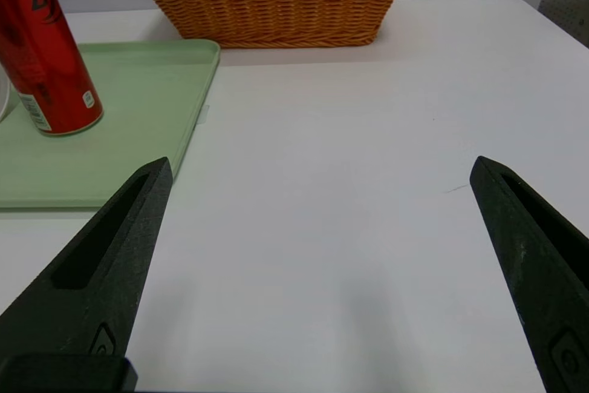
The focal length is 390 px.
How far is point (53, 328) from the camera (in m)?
0.064
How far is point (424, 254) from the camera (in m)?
0.227
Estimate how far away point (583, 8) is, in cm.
76.6
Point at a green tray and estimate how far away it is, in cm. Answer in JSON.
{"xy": [18, 169], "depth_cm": 30.5}
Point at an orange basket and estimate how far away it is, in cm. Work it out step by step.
Pixel: (241, 6)
Endpoints: (159, 6), (389, 6)
Apparent size = 389 − 159 = 230 px
True size ≈ 24.1 cm
Distance from the camera = focal length × true size / apparent size = 390 × 24.1 / 230 = 40.9 cm
